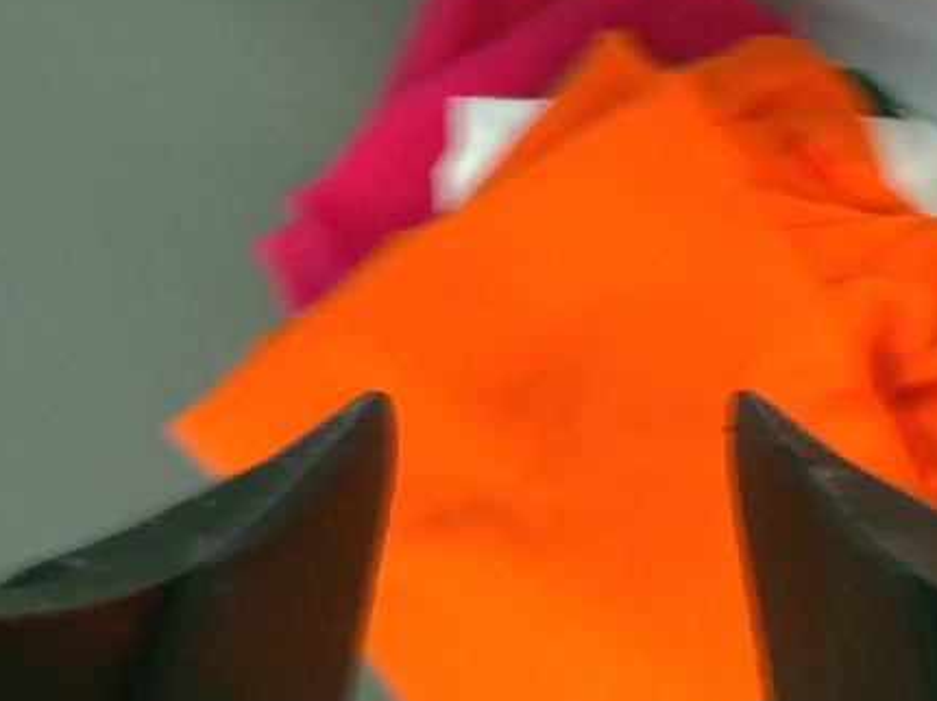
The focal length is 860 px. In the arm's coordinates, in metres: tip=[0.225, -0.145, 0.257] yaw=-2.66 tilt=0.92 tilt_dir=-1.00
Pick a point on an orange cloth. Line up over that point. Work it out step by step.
Orange cloth: at (691, 238)
Spot straight below the gripper: (609, 372)
Offset right in the picture ≈ 0.025 m
Offset up in the picture ≈ 0.041 m
Picture right, in the arm's axes = (cos(yaw), sin(yaw)) = (cos(-2.66), sin(-2.66)) = (-0.886, -0.463)
Picture up, in the arm's axes = (-sin(yaw), cos(yaw)) = (0.463, -0.886)
Move = offset right × picture right + offset up × picture up = 0.025 × (-0.886, -0.463) + 0.041 × (0.463, -0.886) = (-0.003, -0.048) m
New position = tip + move = (0.225, -0.145) + (-0.003, -0.048) = (0.222, -0.193) m
Distance to move = √((-0.003)² + (-0.048)²) = 0.048 m
Lined up before the move (within 0.02 m)? 0.048 ≥ 0.02, so no
